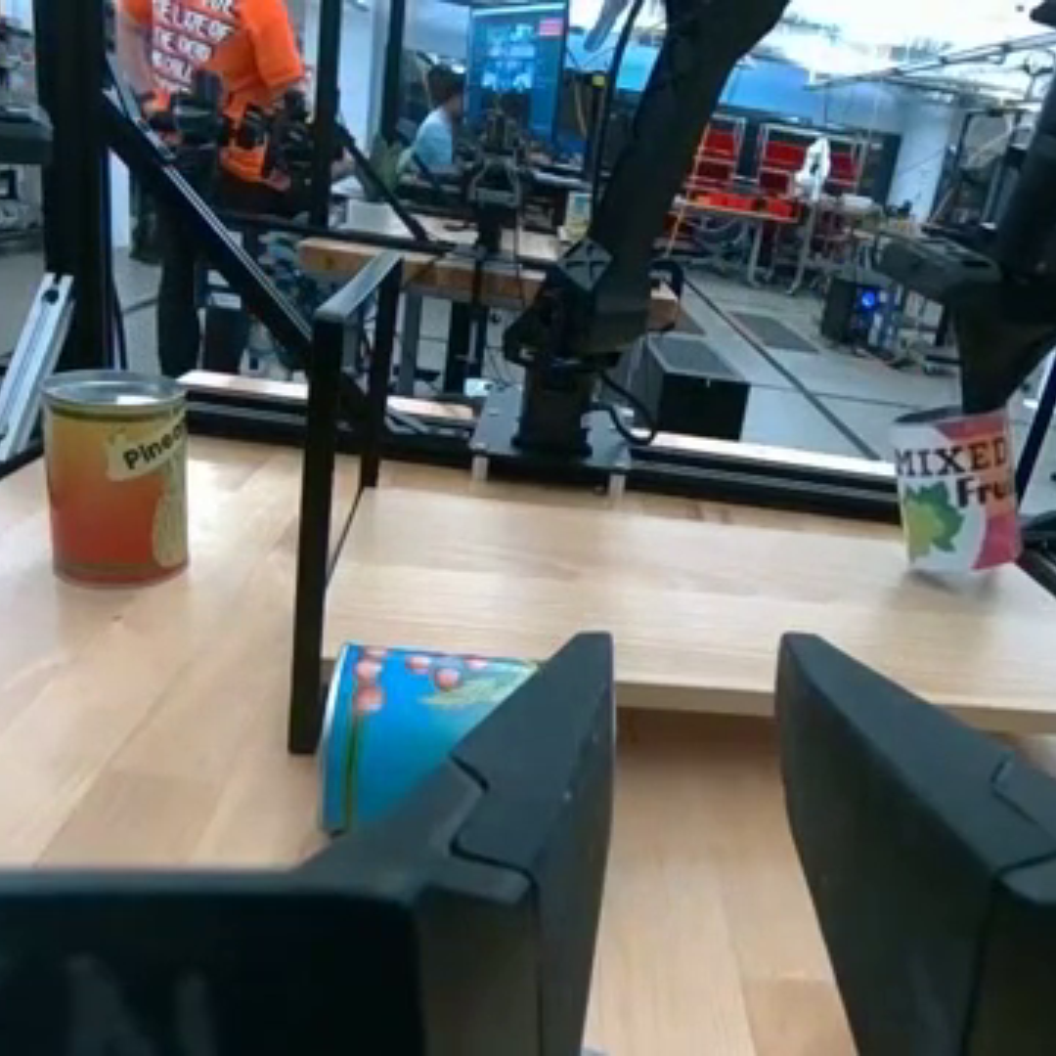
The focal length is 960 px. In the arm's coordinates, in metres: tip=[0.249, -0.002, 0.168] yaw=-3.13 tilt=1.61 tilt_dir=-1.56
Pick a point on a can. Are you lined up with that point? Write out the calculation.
Can: at (110, 409)
Spot straight below the gripper: below the picture
Offset right in the picture: about -0.247 m
Offset up in the picture: about 0.355 m
Picture right, in the arm's axes = (cos(yaw), sin(yaw)) = (cos(-3.13), sin(-3.13)) = (-1.000, -0.012)
Picture up, in the arm's axes = (-sin(yaw), cos(yaw)) = (0.012, -1.000)
Move = offset right * picture right + offset up * picture up = -0.247 * (-1.000, -0.012) + 0.355 * (0.012, -1.000) = (0.251, -0.352) m
Goal = tip + move = (0.249, -0.002) + (0.251, -0.352) = (0.500, -0.354) m
Length of the move = sqrt(0.251^2 + (-0.352)^2) = 0.432 m
Lined up (within 0.02 m)? 0.432 >= 0.02, so no
